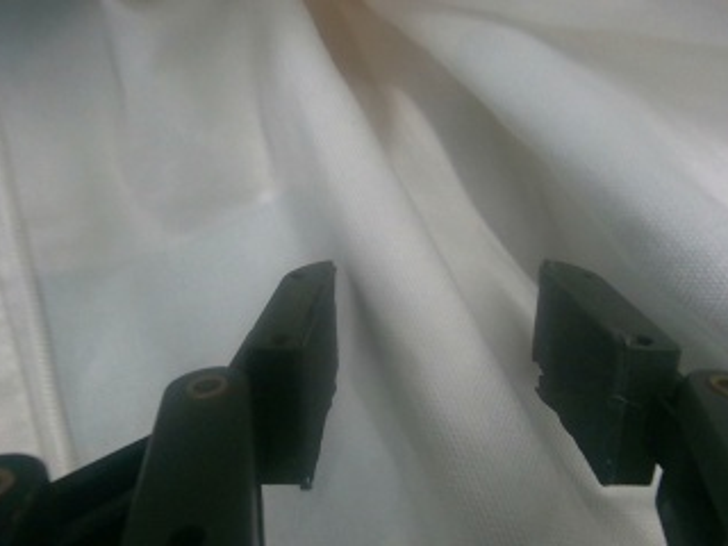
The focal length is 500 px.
distance from camera to the surface at 599,133? Measure in centimetres.

11.7 cm

How far from the camera would you say the surface at 453,160 is? Measure in centimetres.

15.1 cm

Could you estimate how far the surface at 123,180 is from the camera? Measure in centimetres.

17.2 cm

Is the surface at 365,46 less than 7 cm out from the lens? Return a boolean.

false

From this vantage point, how far off is the surface at 128,303? Measure in centimetres.

16.0 cm

8.1 cm: is the surface at 53,376 farther than that from the camera? Return a boolean.

true

